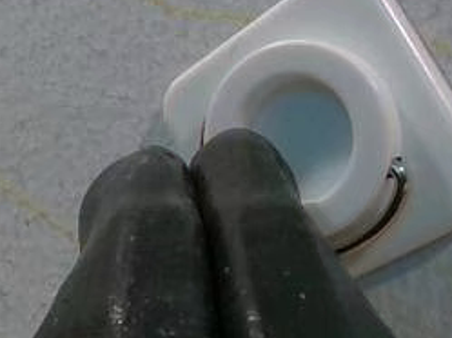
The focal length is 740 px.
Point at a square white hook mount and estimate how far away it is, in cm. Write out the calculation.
Position in the image: (333, 73)
Endpoints: (252, 23), (402, 253)
Span in pixels = √((402 − 252)² + (253 − 23)²) = 275 px
Physical span ≈ 4.0 cm
Distance = focal length × physical span ÷ span in pixels = 740 × 4.0 ÷ 275 = 10.8 cm
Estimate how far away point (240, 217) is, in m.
0.09
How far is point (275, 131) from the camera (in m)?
0.11
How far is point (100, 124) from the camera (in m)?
0.13
